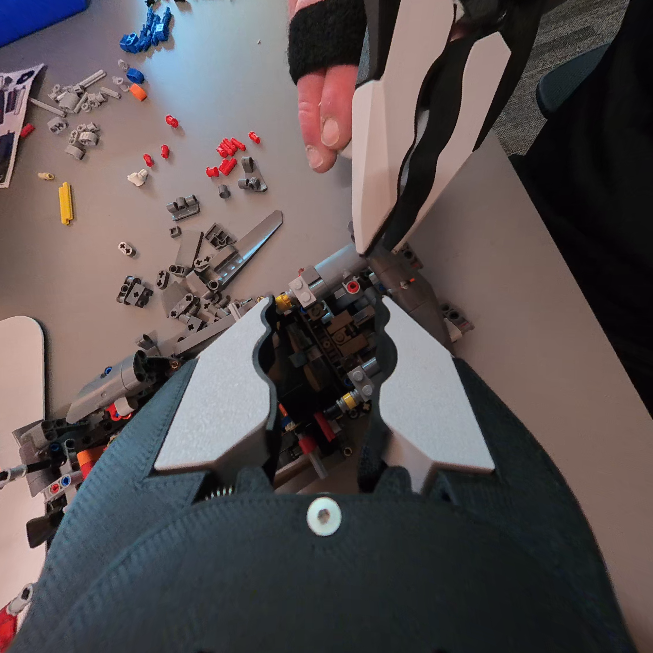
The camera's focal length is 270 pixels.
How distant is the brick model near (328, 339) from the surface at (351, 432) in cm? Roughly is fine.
approximately 7 cm
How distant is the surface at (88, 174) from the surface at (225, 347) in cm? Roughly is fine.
approximately 29 cm
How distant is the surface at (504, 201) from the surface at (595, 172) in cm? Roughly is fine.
approximately 7 cm
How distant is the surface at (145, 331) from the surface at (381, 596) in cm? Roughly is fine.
approximately 23 cm
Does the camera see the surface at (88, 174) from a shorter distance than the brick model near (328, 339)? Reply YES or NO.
NO
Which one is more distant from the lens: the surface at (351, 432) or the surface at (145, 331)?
the surface at (145, 331)
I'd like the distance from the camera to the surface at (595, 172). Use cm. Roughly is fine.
approximately 20 cm
